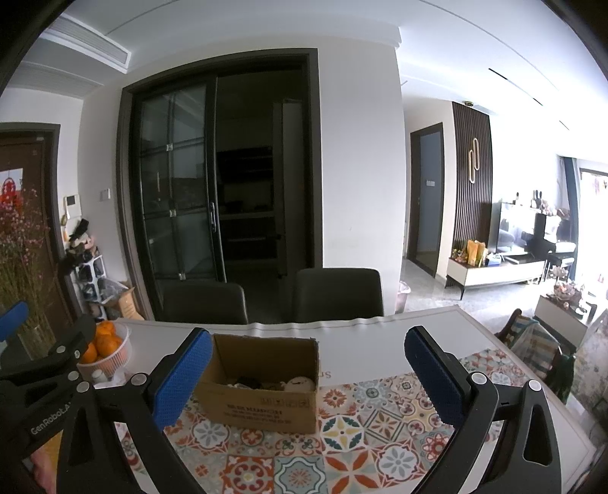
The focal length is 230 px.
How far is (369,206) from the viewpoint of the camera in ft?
4.961

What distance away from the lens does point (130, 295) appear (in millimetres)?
1510

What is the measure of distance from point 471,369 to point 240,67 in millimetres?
2043

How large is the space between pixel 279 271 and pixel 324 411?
1456 mm

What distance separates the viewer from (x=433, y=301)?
7.566 ft

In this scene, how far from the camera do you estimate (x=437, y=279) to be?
9.334 ft

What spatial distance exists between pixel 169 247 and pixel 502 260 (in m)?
3.702

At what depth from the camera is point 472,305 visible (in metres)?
2.089

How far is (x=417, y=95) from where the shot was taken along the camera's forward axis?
6.921 feet

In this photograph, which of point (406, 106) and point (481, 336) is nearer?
point (481, 336)

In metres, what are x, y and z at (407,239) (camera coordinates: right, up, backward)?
(1.678, 0.371, -3.666)

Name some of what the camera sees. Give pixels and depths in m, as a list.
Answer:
- open brown cardboard box (262, 402): 0.343 m
- patterned tablecloth (342, 452): 0.333 m

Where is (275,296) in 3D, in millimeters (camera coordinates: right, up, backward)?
(-339, -374, -2457)

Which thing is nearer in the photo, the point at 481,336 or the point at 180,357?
the point at 180,357

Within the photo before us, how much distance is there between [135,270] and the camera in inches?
60.62

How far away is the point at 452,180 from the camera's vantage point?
7.545 feet

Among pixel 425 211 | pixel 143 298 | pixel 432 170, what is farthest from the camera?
pixel 425 211

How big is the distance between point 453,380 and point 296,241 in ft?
5.652
